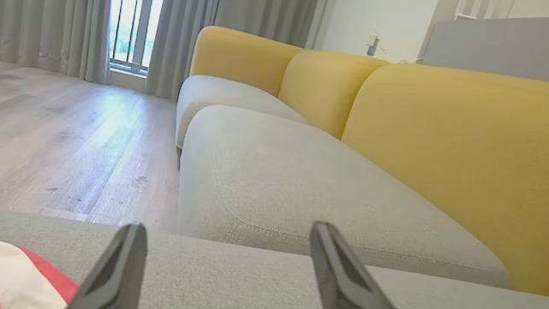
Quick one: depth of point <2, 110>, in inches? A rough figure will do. 77 inches
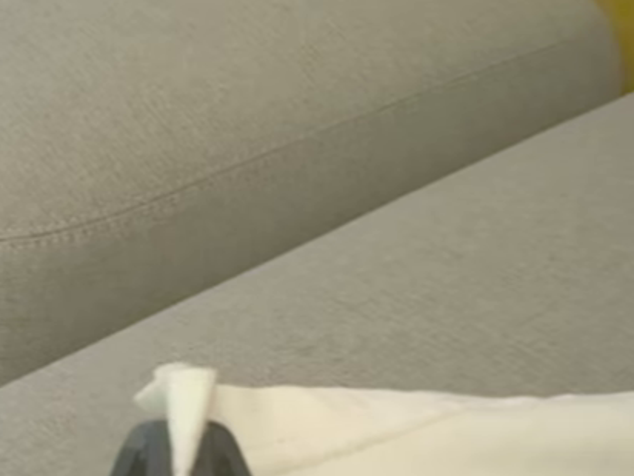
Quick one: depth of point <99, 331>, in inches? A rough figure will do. 15 inches
